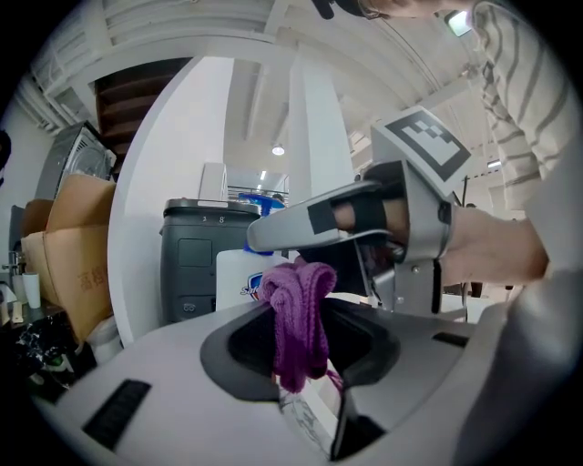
- Find a purple cloth and give the pixel.
- [300, 319]
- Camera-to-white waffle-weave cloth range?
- I can't see the white waffle-weave cloth here.
